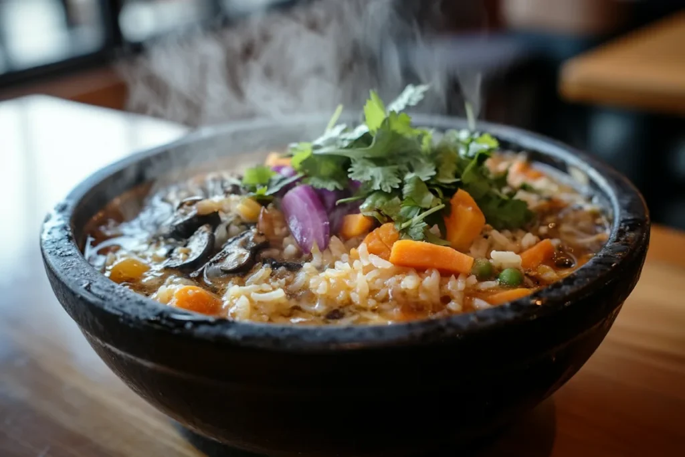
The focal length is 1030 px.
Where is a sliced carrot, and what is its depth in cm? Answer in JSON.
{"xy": [430, 257], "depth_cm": 31.3}
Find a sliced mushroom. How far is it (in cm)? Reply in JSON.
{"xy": [236, 255], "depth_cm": 32.8}
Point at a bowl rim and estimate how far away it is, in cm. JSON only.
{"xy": [352, 336], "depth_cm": 25.8}
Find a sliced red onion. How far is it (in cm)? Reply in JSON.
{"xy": [306, 218], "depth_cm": 33.6}
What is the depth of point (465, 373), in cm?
26.4
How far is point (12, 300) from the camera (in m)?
0.408
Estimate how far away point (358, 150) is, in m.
0.343
